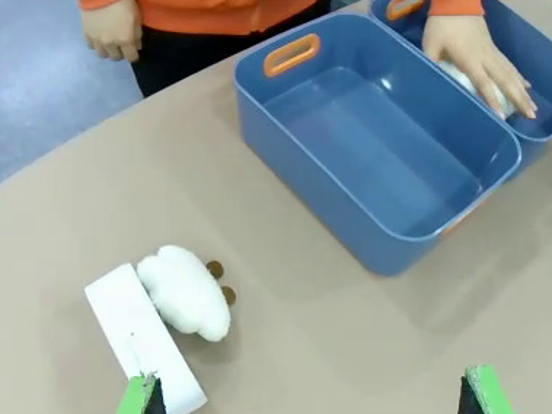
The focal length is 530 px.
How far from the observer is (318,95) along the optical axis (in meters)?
0.646

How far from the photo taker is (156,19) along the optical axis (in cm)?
68.6

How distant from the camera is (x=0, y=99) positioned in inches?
69.88

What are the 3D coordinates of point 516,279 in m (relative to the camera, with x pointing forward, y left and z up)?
(0.534, -0.262, -0.077)

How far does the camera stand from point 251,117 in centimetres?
54.8

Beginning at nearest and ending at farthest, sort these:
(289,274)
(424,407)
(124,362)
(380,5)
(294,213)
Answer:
(124,362) → (424,407) → (289,274) → (294,213) → (380,5)

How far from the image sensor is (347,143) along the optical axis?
61.0cm

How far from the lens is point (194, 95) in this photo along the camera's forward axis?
0.644 meters

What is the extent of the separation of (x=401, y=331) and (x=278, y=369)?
0.414 feet

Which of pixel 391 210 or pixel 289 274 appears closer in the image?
pixel 289 274

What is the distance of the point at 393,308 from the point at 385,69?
0.297m

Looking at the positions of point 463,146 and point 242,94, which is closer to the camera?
point 242,94

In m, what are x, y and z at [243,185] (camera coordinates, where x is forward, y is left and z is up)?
(0.578, 0.035, 0.023)

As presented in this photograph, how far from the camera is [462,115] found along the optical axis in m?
0.563

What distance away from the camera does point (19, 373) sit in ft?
1.492

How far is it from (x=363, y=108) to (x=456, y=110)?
121 millimetres

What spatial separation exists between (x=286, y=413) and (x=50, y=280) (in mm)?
272

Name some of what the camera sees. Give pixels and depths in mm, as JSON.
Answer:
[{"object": "clock", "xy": [144, 341], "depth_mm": 410}]
